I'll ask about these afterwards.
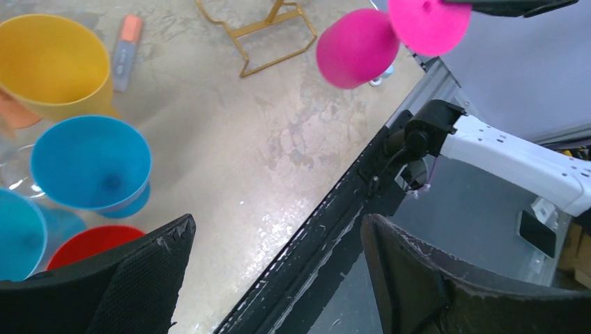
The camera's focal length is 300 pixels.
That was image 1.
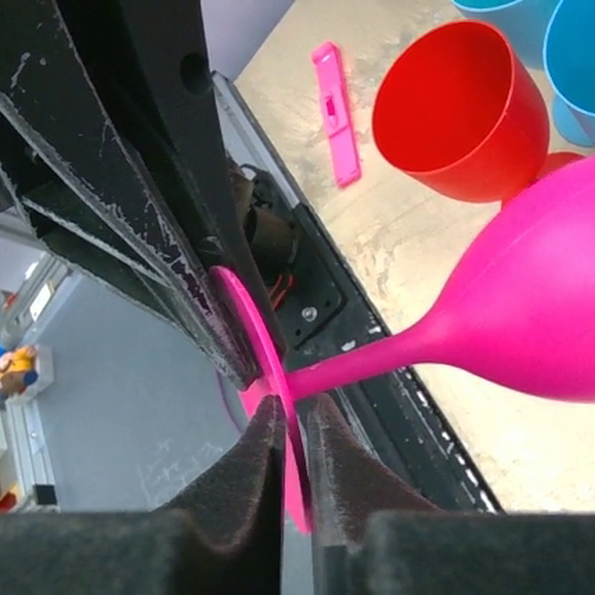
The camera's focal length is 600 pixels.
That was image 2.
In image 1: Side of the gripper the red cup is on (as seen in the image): left
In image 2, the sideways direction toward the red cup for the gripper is right.
